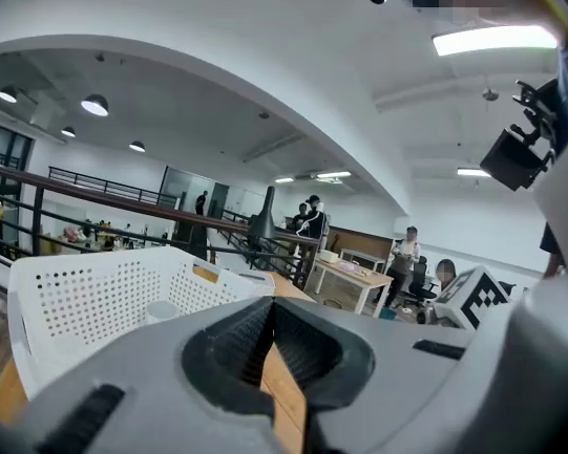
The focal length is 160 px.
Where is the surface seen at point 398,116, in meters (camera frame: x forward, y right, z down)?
(2.109, 2.052, -1.890)

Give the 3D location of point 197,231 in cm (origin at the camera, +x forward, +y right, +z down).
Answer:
(104.4, -62.0, 3.5)

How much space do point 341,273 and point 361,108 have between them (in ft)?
7.73

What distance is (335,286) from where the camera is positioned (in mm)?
3248

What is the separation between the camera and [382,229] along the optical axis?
13.959ft

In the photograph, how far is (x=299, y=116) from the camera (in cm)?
132.7

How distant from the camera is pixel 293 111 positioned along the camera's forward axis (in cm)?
126.8

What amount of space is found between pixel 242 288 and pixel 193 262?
138 millimetres

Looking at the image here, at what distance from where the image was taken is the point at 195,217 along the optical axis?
1.01 metres

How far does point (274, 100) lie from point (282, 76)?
31.9 centimetres

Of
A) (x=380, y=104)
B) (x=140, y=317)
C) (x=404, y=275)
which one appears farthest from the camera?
(x=404, y=275)

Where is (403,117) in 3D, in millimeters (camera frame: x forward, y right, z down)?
(2080, 2142, -1867)

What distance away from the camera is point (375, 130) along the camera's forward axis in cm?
220.7

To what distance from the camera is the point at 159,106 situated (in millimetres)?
2566

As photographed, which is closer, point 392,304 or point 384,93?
point 384,93

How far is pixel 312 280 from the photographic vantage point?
332.3 centimetres

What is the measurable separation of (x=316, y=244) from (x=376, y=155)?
1.85m

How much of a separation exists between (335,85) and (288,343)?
2.47m

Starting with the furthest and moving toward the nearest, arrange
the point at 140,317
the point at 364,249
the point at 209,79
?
the point at 364,249 → the point at 209,79 → the point at 140,317

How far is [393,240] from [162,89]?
6.67 m

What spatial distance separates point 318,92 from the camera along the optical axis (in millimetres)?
1416

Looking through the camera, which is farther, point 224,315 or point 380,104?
point 380,104

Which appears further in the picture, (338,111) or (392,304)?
(392,304)
